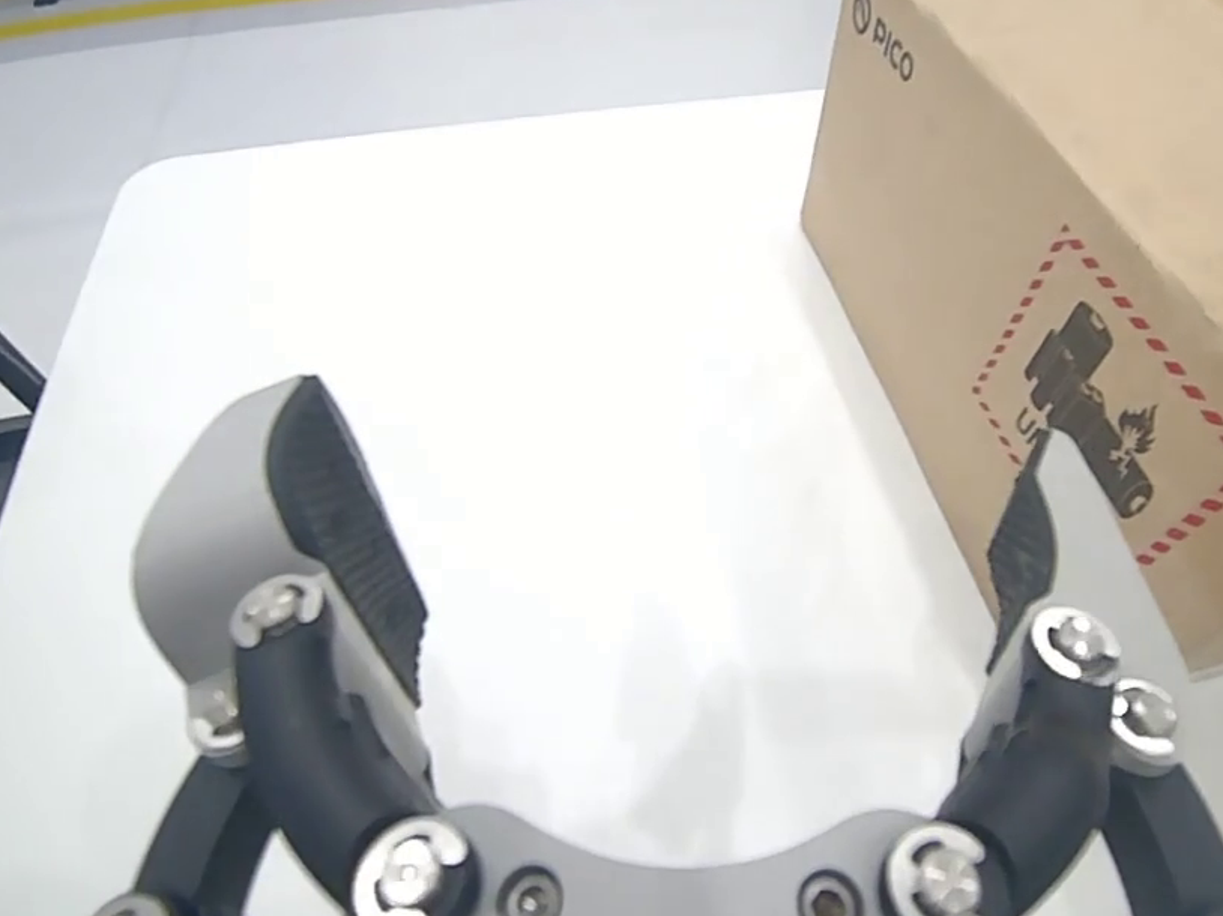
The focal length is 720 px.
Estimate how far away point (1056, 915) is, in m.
0.23
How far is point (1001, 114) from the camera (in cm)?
23.9
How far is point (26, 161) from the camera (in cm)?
140.5
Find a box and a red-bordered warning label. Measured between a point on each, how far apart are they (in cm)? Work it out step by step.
Box: pixel (1142, 183), depth ≈ 20.8 cm
Red-bordered warning label: pixel (1075, 359), depth ≈ 22.4 cm
Offset across the image ≈ 5.3 cm
Depth offset = 22.4 - 20.8 = 1.6 cm
Straight-line distance = sqrt(offset across the image^2 + depth offset^2) = sqrt(5.3^2 + 1.6^2) = 5.5 cm
